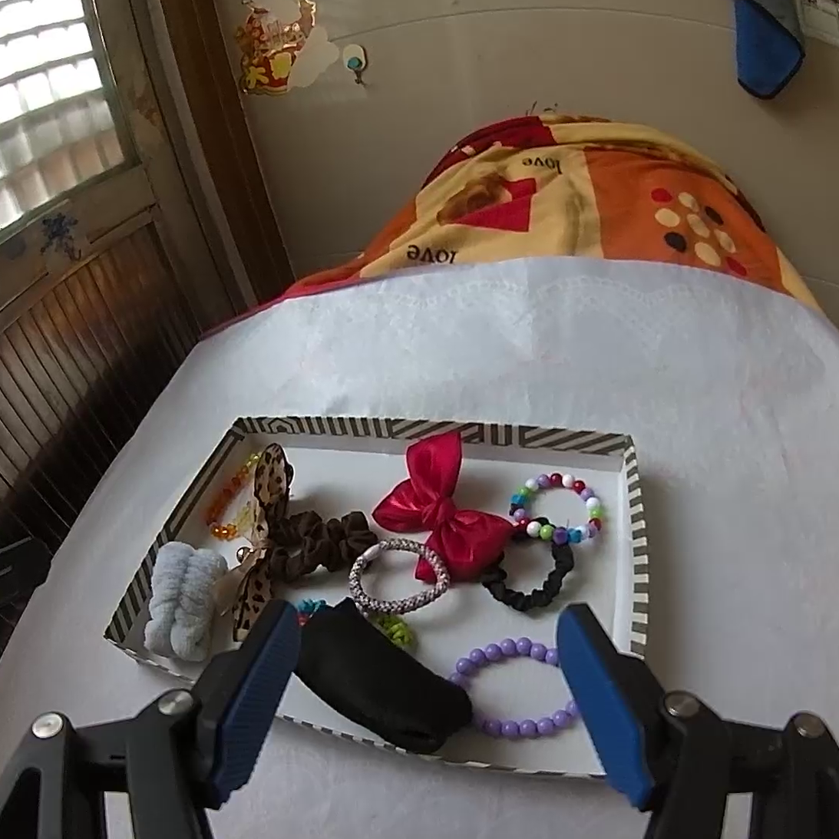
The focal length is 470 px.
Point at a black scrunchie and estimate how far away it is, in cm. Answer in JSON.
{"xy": [306, 543], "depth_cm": 30.6}
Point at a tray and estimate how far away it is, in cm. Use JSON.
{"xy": [345, 459], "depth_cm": 38.0}
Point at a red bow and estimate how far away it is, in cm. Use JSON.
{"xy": [468, 539], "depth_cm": 28.7}
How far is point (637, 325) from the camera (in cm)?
37.1
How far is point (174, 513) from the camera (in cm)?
32.5
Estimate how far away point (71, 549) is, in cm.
36.5
